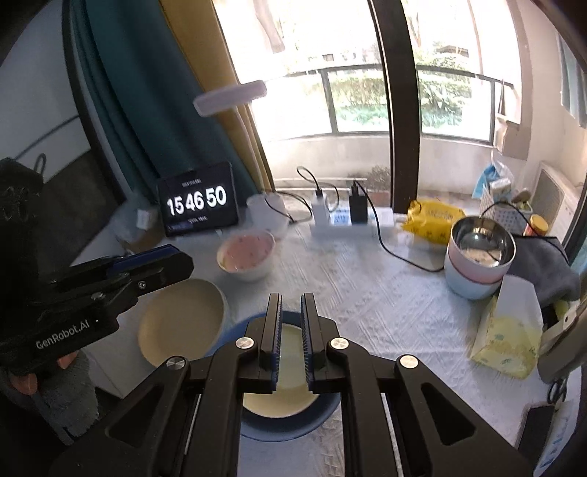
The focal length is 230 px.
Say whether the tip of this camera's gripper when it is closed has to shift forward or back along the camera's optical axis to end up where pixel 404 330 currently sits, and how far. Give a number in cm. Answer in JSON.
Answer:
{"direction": "forward", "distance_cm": 16.3}

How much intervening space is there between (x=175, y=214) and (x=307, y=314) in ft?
1.99

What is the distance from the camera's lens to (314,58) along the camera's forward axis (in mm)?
1396

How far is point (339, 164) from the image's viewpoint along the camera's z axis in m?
1.73

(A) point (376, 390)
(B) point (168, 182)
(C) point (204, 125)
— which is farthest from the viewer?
(B) point (168, 182)

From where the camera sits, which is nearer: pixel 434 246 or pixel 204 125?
pixel 434 246

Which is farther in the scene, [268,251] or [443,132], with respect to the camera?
[443,132]

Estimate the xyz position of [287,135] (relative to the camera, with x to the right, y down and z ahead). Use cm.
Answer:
(-3.4, -98.9, 197.8)

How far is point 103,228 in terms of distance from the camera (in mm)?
542

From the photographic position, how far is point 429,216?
0.38 meters

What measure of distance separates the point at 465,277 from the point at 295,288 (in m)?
0.29

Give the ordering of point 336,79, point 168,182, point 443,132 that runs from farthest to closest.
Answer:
point 336,79
point 443,132
point 168,182

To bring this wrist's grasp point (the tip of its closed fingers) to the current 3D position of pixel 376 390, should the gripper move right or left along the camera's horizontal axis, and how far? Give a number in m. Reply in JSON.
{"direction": "right", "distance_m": 0.025}

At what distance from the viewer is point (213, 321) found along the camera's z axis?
0.38m

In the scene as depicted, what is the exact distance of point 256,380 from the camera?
6.6cm

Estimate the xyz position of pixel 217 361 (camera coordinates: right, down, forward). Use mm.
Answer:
(-25, 42, 67)

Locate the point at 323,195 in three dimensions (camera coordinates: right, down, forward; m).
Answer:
(0.071, -0.098, 0.479)

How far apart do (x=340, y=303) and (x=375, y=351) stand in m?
0.10

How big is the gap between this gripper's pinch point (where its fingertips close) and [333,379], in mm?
66

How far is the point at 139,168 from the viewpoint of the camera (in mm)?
610

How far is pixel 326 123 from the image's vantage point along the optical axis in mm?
1788

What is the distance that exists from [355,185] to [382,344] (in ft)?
0.97

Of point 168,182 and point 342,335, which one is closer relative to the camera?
point 342,335

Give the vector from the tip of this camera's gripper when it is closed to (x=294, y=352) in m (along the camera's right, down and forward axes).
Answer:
(0.004, 0.131, 0.181)

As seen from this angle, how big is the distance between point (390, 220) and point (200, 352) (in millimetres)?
455

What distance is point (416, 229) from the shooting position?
0.39 metres

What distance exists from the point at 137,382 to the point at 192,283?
0.24 meters
